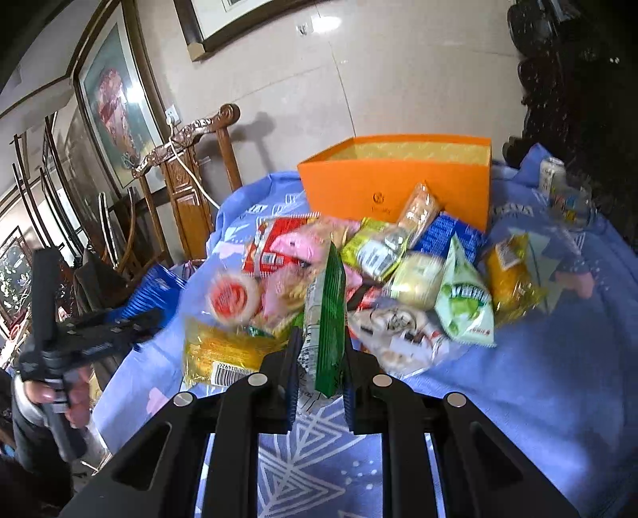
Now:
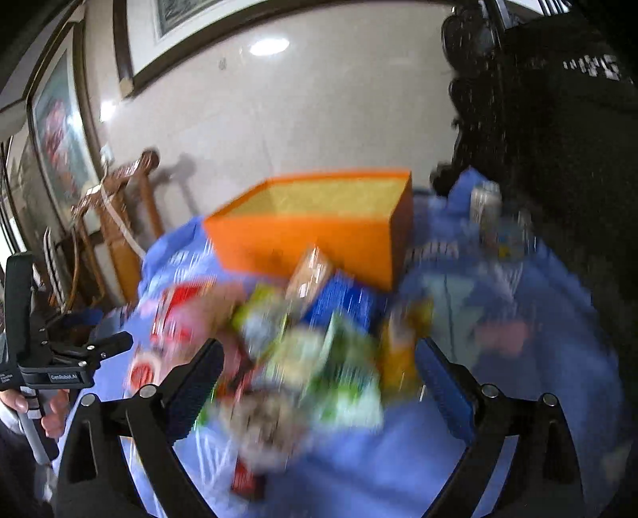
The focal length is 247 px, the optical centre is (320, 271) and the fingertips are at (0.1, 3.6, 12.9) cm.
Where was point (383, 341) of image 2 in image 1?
[490, 270]
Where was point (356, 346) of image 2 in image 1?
[468, 271]
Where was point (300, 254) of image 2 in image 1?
[404, 195]
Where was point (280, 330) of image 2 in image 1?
[400, 253]
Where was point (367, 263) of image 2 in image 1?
[468, 205]
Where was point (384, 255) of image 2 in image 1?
[484, 197]
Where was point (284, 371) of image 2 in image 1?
[410, 287]
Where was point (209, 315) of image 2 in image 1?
[320, 242]
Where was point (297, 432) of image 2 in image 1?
[436, 335]
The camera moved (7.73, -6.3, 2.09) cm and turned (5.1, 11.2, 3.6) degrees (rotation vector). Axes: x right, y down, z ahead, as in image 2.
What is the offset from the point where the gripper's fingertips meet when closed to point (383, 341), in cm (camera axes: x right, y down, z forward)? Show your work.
Same point in image 1: (490, 270)
Lens distortion: too large to triangulate
Depth by eye ≈ 23.0 cm
Right of the camera ≈ 6.2 cm
Down from the camera ≈ 6.9 cm
From the fingertips = (right, down, depth) - fingertips = (6.2, 6.9, 23.0) - (0.1, 3.6, 12.9) = (6.1, 3.3, 10.1) cm
Between the fingers? no
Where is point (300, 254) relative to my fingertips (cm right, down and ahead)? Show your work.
Same point in image 1: (404, 195)
Lens distortion: too large to triangulate
Depth by eye ≈ 34.5 cm
Right of the camera = (x - centre x) · depth / focal length = (300 - 320) · 34.5 / 247 = -2.8 cm
Down from the camera = (y - centre y) · depth / focal length = (254 - 271) · 34.5 / 247 = -2.4 cm
From the fingertips = (right, down, depth) - fingertips = (-2.8, -2.4, 34.5) - (0.1, 3.6, 12.9) = (-2.9, -6.0, 21.6) cm
Between the fingers? no
